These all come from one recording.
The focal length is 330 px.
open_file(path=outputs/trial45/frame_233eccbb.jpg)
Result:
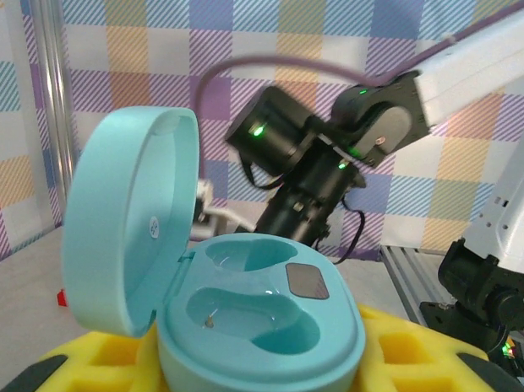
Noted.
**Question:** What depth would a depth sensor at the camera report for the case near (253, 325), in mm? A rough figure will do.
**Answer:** 66 mm

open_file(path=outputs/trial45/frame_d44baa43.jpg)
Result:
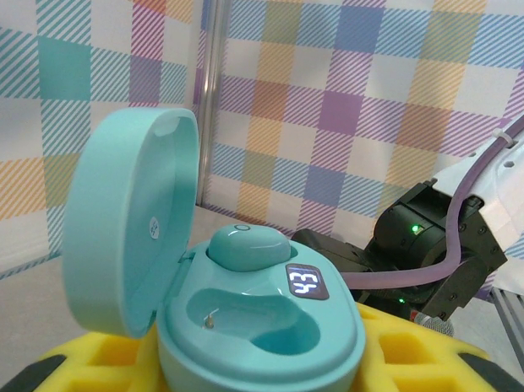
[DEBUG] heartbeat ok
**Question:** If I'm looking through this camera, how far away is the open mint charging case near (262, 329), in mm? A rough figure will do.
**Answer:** 63 mm

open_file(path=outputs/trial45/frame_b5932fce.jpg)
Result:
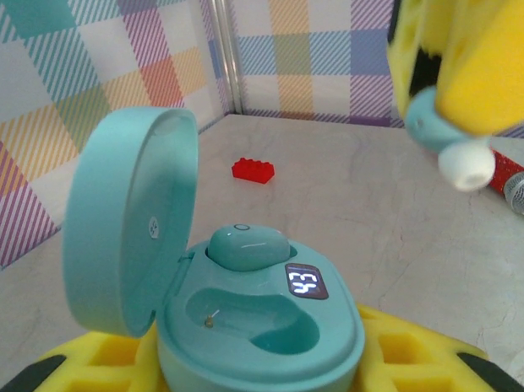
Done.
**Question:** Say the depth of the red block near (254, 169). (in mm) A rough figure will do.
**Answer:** 534 mm

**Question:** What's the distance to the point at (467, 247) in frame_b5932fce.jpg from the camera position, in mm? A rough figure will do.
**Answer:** 366 mm

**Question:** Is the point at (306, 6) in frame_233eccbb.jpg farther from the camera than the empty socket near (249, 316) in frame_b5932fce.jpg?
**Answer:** yes

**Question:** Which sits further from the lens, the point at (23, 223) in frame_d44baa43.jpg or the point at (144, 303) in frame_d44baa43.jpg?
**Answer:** the point at (23, 223) in frame_d44baa43.jpg

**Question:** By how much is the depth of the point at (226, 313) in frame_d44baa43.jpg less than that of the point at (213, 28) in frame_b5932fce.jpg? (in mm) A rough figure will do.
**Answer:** 690 mm

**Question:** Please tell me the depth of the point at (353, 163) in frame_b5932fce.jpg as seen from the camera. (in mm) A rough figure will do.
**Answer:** 549 mm

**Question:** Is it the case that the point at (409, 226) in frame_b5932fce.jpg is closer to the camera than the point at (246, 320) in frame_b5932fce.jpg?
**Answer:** no

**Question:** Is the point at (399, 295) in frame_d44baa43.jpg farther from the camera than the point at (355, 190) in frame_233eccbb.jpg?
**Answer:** no

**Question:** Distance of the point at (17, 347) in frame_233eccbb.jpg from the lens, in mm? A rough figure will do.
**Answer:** 407 mm

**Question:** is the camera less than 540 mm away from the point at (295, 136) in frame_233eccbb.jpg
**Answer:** yes

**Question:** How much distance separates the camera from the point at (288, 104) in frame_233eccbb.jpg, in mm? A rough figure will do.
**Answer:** 282 mm

